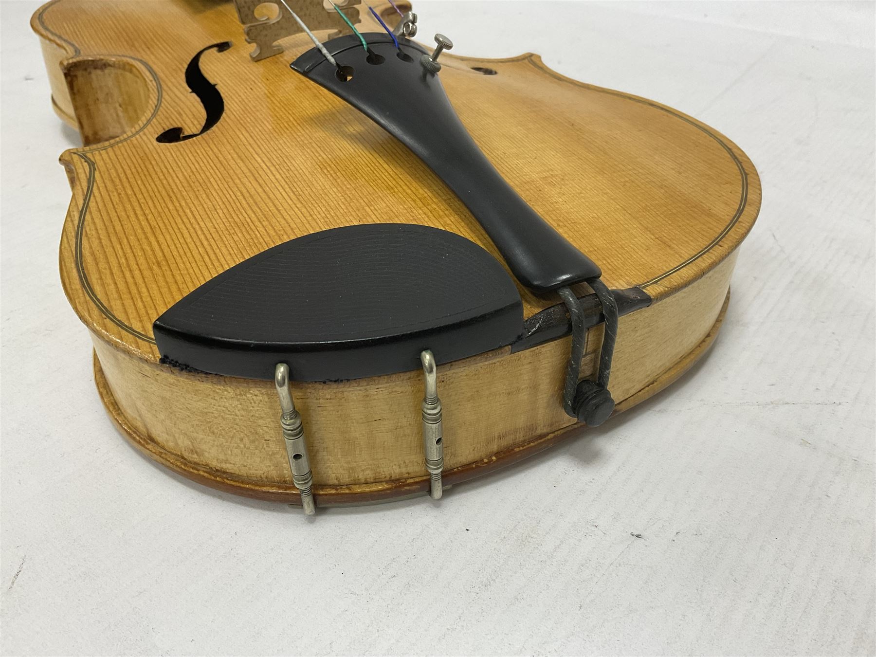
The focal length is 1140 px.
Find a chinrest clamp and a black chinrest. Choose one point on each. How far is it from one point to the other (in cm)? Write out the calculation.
Chinrest clamp: pixel (295, 440), depth: about 32.4 cm
Black chinrest: pixel (344, 307), depth: about 31.2 cm
Gap across the image: about 4.0 cm
Depth gap = 32.4 - 31.2 = 1.2 cm
Straight-line distance = sqrt(gap across the image^2 + depth gap^2) = sqrt(4.0^2 + 1.2^2) = 4.2 cm
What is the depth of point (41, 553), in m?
0.350
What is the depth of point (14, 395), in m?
0.406
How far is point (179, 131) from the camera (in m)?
0.409
